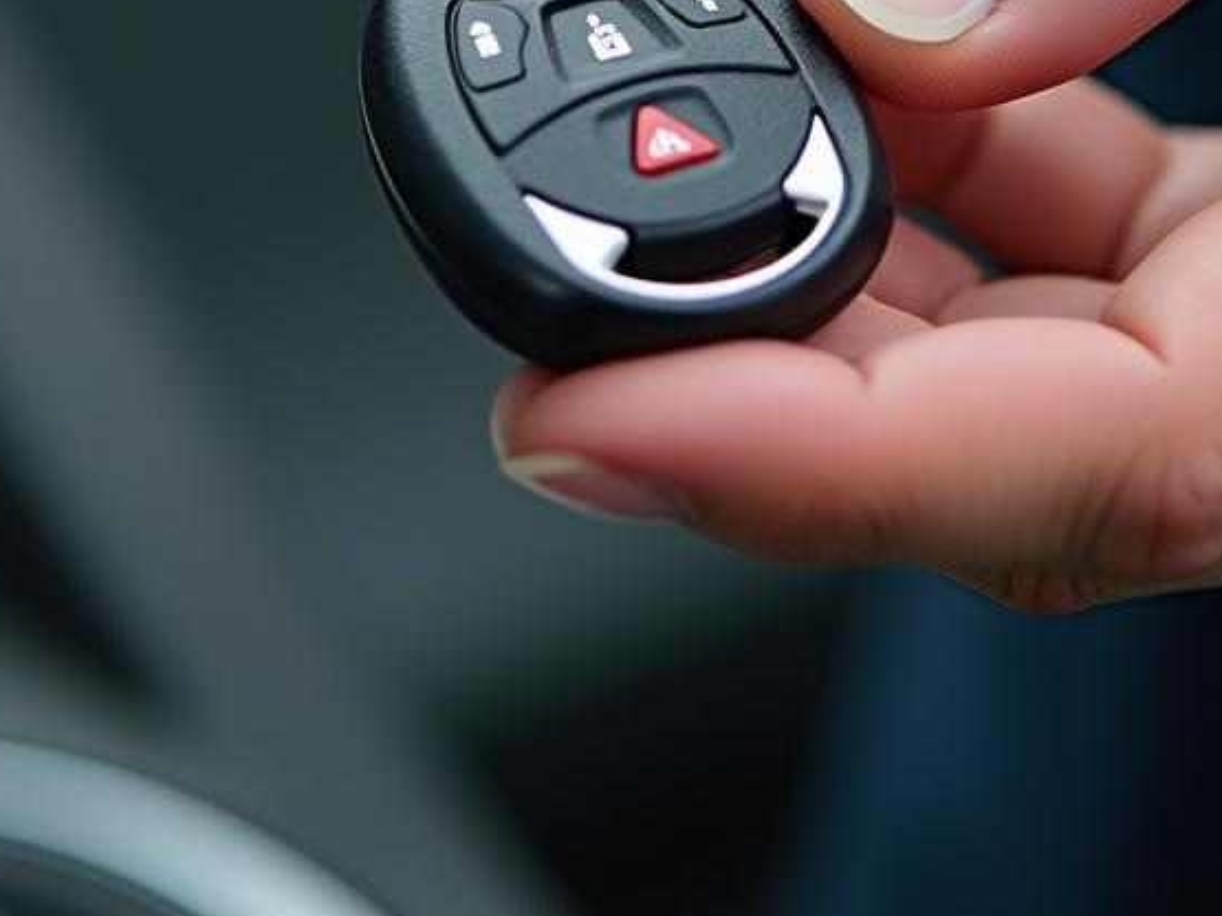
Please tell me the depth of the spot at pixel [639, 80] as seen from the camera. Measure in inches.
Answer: 15.0 in
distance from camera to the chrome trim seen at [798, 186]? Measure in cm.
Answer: 36.9 cm
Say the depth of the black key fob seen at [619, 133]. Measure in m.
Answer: 0.374 m
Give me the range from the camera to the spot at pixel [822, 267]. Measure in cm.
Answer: 36.2 cm
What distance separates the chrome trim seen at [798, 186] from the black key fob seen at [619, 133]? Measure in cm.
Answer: 1.6 cm
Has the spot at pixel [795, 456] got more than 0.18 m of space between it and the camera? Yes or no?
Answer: yes
